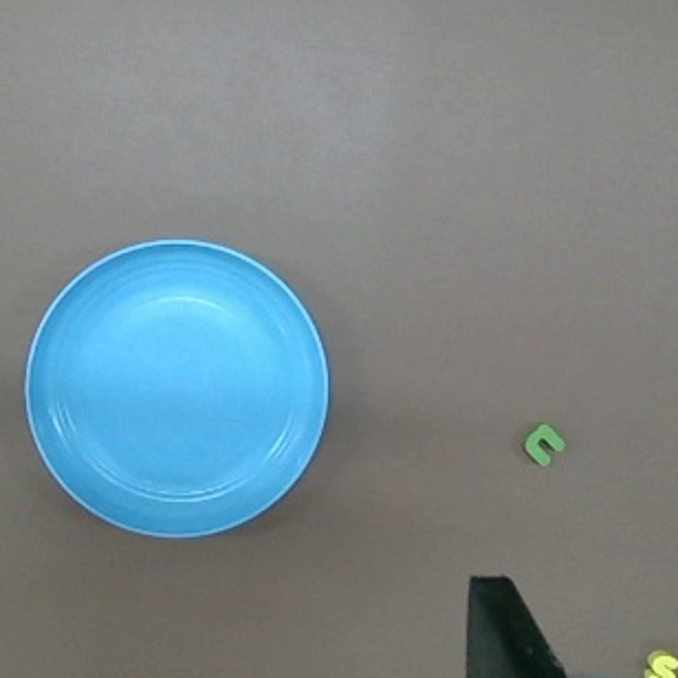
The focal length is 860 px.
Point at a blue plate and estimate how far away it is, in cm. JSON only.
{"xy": [175, 386], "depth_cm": 57.8}
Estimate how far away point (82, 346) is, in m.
0.572
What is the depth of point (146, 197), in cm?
57.4
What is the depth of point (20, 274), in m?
0.573
